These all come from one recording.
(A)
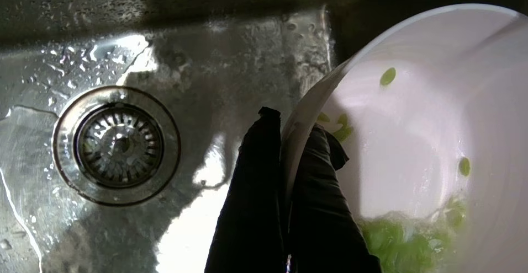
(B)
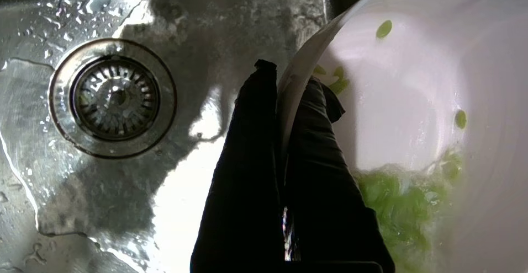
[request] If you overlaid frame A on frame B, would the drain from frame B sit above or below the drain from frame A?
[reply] Above.
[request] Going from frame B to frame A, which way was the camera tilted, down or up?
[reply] Up.
